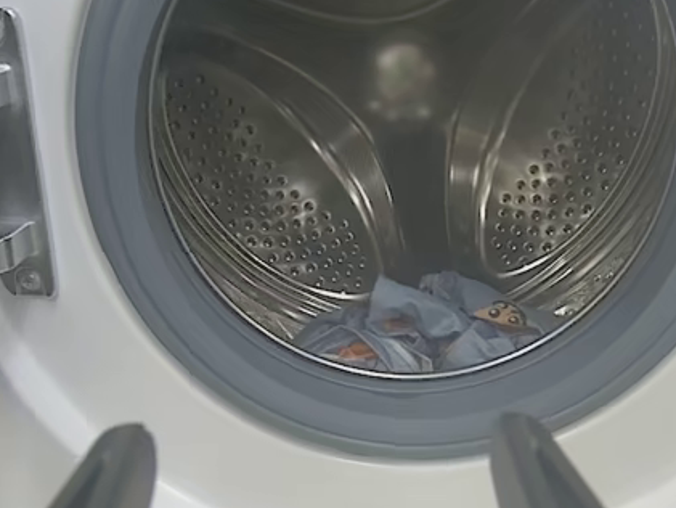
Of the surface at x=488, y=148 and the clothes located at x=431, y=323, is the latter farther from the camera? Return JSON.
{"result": false}
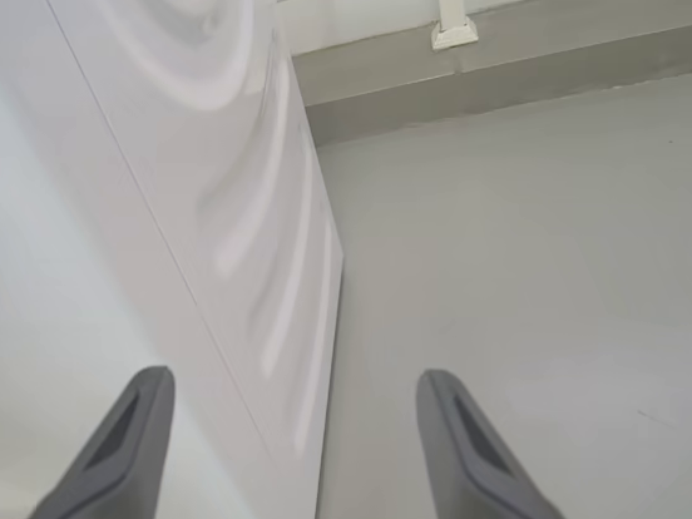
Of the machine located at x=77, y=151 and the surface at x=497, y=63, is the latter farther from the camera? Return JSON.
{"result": true}
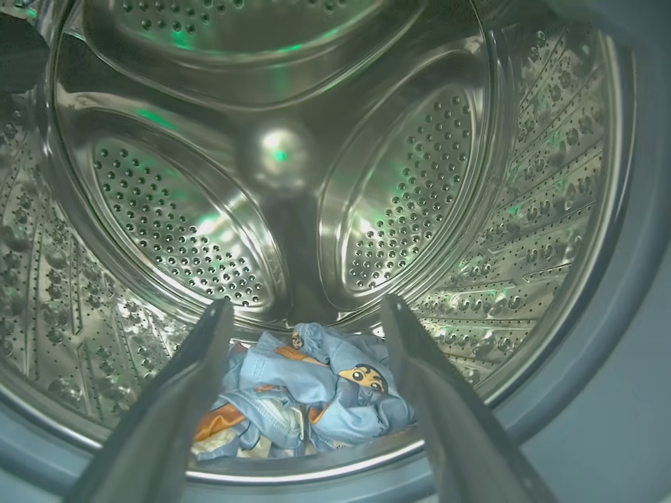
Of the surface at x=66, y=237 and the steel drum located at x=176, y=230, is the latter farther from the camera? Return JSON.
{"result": true}
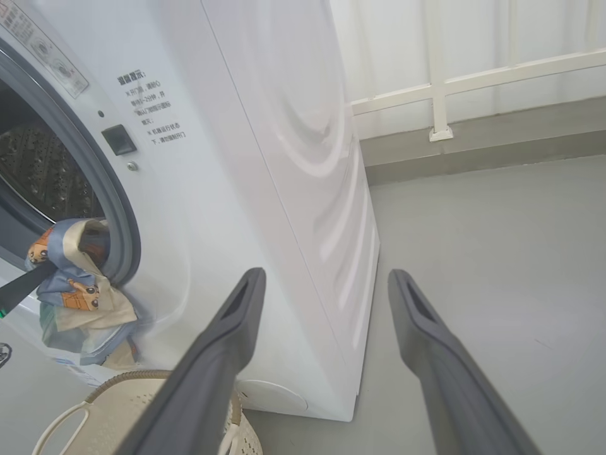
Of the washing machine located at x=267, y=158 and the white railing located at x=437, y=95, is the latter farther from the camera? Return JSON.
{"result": true}
